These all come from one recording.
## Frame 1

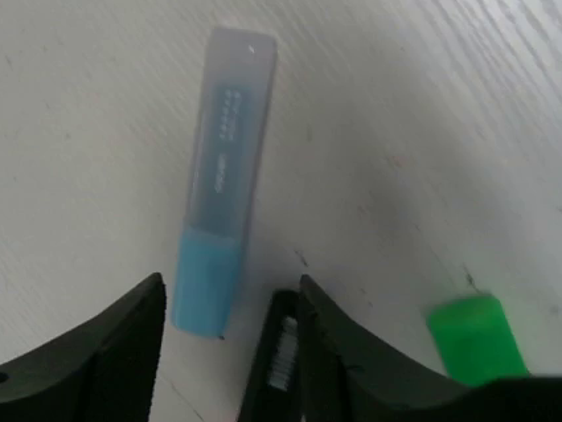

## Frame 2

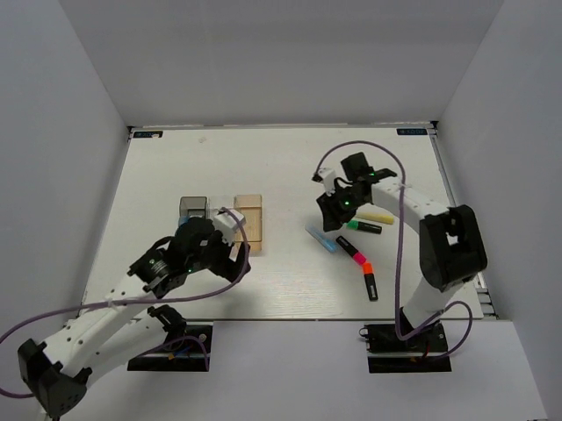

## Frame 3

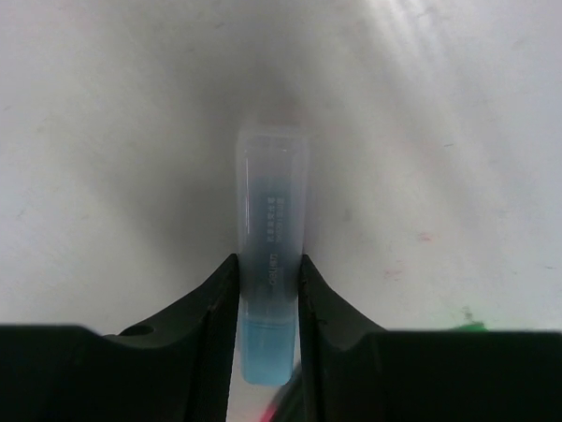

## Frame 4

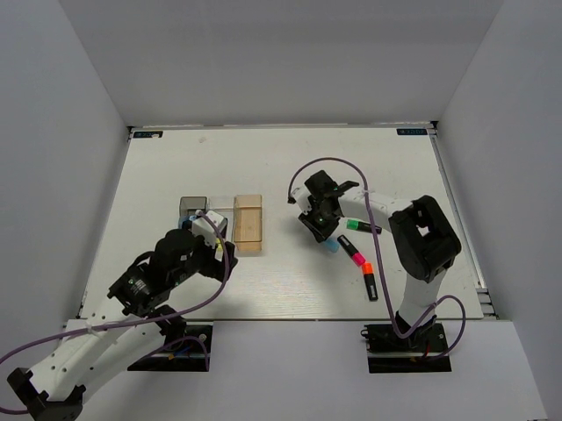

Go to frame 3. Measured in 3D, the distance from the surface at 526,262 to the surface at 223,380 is 12.8 cm.
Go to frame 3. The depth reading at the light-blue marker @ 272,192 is 12.2 cm.
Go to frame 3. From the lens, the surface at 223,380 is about 10.1 cm away.
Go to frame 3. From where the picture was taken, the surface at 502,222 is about 13.7 cm away.
